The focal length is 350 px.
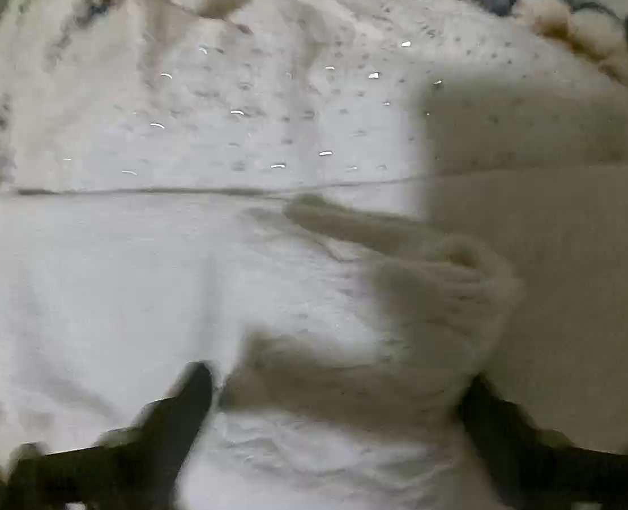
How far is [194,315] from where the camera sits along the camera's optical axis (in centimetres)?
9.7

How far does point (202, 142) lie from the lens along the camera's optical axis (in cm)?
9.6

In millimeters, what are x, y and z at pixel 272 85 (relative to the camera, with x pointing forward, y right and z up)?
(89, -12, 47)

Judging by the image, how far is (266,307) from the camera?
0.089 metres

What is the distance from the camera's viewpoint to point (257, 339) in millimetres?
91

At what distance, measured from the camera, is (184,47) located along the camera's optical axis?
100 millimetres

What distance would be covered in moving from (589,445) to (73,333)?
19.6 centimetres

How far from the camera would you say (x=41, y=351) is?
0.146m

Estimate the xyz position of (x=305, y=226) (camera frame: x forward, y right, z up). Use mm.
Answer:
(86, -2, 7)

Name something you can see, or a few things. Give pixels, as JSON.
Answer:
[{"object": "floral bed cover", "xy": [579, 8]}]

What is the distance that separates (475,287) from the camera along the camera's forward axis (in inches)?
2.88

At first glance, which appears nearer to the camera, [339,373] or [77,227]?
[339,373]

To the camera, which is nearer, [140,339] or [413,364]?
[413,364]

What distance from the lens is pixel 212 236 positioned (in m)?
0.095

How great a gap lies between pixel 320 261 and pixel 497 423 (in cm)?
5.8

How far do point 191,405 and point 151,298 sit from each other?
0.129ft

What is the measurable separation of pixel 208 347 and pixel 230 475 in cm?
4.5
